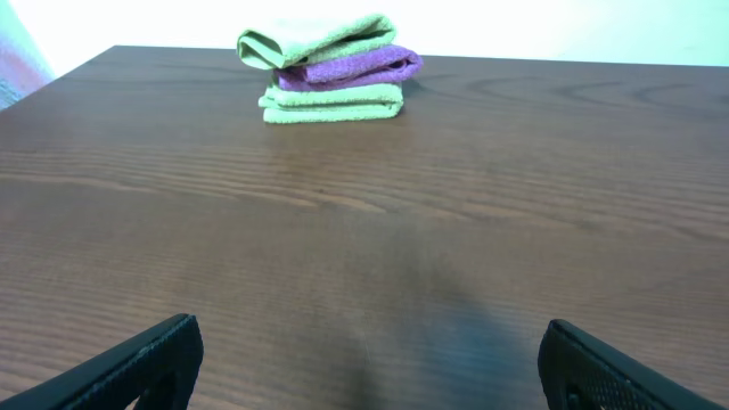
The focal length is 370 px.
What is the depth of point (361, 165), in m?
0.373
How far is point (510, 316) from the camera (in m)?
0.251
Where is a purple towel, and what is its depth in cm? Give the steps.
Pixel: (388, 64)
Edges: (278, 77), (421, 60)
Apparent span = √((421 − 278)² + (77 − 60)²) = 144 px
Real span ≈ 16.3 cm
Distance = focal length × real span / apparent span = 370 × 16.3 / 144 = 41.9 cm
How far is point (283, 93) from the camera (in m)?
0.412
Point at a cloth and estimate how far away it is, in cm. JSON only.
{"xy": [285, 43], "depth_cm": 35.1}
